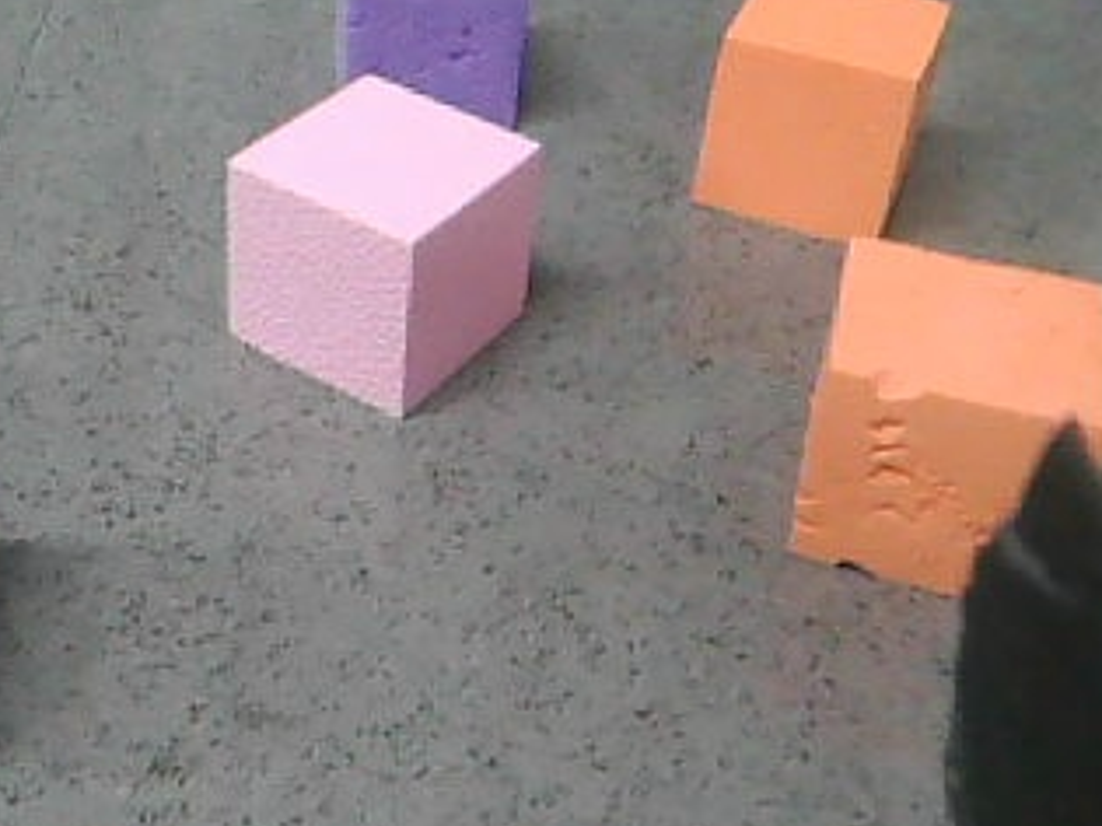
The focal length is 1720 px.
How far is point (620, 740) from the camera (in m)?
0.38
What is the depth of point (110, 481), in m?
0.43
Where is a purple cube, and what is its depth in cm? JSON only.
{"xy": [432, 15], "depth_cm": 55.9}
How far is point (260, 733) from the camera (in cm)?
37.2
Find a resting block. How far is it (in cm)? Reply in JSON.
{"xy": [386, 208], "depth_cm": 43.8}
